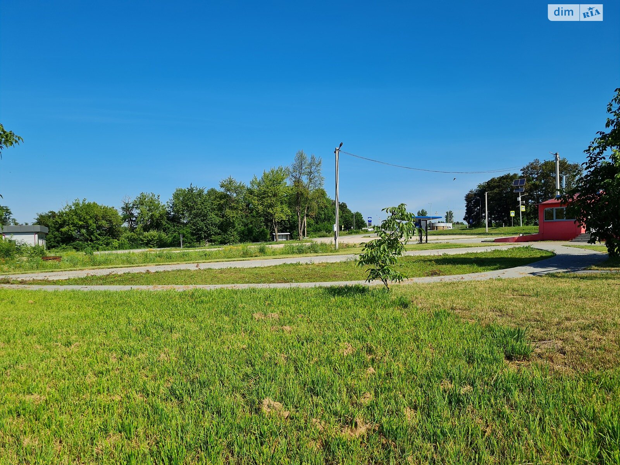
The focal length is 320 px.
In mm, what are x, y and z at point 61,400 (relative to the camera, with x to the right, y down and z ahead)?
(-2405, 1619, 3115)

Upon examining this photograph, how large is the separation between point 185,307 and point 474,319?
568cm

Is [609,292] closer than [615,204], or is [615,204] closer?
[609,292]

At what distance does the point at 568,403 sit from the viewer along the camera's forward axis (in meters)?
2.79

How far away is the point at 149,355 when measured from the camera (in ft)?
13.6

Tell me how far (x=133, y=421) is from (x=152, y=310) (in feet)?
15.0

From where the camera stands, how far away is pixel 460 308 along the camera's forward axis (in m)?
6.18

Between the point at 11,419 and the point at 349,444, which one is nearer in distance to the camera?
the point at 349,444

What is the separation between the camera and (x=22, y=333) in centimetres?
545

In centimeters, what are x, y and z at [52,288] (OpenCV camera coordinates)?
(-920, 199, 1154)

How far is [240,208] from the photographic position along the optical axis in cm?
6359

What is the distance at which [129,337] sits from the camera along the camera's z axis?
501cm

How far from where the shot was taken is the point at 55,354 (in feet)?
14.3

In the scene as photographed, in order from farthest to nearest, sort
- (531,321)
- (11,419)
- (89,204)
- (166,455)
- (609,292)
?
(89,204)
(609,292)
(531,321)
(11,419)
(166,455)

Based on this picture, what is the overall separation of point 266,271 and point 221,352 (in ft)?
33.3

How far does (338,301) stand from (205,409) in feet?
14.4

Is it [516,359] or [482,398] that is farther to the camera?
[516,359]

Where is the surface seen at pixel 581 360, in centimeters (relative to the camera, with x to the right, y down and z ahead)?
(304, 144, 362)

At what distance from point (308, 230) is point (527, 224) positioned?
4627 cm

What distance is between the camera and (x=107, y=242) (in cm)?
4859

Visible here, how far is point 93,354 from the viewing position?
14.2 ft

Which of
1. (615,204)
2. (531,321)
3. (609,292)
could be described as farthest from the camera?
(615,204)

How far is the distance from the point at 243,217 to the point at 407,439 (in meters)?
64.9
